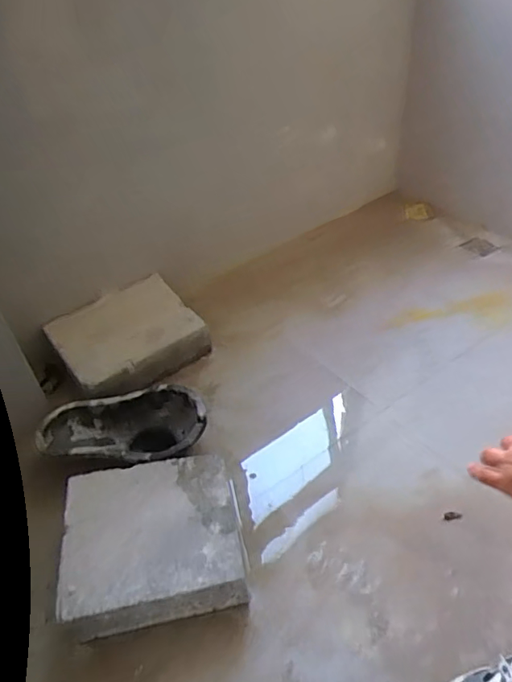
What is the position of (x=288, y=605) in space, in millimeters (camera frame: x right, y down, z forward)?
(55, 449, 877)

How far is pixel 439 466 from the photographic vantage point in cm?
105.1

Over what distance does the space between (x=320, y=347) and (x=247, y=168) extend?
0.691m

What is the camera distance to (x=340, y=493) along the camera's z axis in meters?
1.025

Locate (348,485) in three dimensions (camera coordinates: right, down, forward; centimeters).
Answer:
(18.5, 29.0, 103.9)

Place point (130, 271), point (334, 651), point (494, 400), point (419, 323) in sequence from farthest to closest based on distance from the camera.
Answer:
1. point (130, 271)
2. point (419, 323)
3. point (494, 400)
4. point (334, 651)

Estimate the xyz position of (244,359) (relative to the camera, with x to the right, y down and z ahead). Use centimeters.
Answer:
(-3.1, 4.8, 138.0)

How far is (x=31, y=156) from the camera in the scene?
1402mm

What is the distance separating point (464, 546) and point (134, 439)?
2.320 feet

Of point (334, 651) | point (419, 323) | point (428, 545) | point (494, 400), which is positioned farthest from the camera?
point (419, 323)

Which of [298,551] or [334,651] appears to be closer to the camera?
[334,651]

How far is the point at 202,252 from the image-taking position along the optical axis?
1917 mm

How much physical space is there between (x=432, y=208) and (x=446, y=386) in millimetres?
914

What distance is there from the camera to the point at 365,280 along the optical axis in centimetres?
159.5

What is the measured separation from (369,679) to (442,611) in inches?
6.63

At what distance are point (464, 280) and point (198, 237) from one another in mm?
921

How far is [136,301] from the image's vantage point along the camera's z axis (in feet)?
4.722

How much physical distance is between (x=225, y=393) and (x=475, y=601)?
67.0 centimetres

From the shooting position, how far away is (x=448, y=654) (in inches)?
31.58

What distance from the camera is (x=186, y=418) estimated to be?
3.923 ft

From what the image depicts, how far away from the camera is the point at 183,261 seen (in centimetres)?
191.5

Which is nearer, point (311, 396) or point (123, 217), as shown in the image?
point (311, 396)

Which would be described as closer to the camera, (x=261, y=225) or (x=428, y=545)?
(x=428, y=545)
